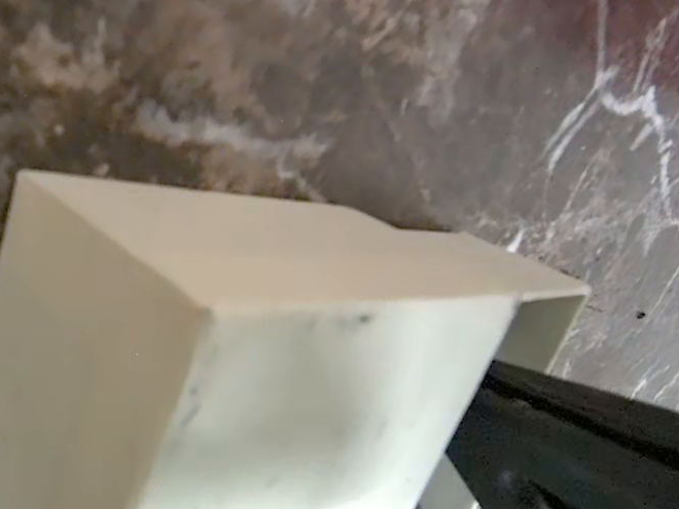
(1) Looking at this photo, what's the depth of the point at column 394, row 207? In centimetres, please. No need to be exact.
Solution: Its depth is about 17 cm.
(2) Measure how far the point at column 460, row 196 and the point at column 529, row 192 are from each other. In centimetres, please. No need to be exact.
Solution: ~4 cm
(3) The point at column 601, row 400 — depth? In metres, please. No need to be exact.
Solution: Depth: 0.15 m.
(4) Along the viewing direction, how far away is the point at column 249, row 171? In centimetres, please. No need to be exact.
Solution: About 12 cm.
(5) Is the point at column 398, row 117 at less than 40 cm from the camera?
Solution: yes
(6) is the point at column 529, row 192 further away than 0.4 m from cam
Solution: no
